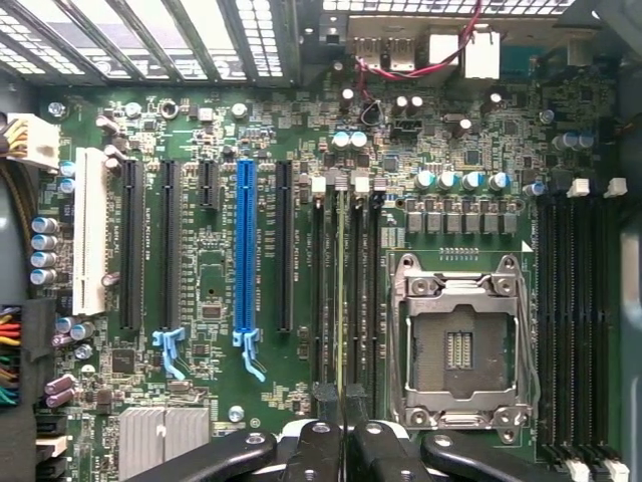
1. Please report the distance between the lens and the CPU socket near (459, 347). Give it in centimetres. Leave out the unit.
21.6
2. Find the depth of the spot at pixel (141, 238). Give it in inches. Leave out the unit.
8.4
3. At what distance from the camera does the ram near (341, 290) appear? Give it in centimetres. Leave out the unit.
21.4
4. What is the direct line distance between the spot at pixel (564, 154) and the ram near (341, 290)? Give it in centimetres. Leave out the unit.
14.8
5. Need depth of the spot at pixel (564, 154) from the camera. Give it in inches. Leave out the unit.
8.7
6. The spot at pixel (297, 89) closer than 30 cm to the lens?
Yep
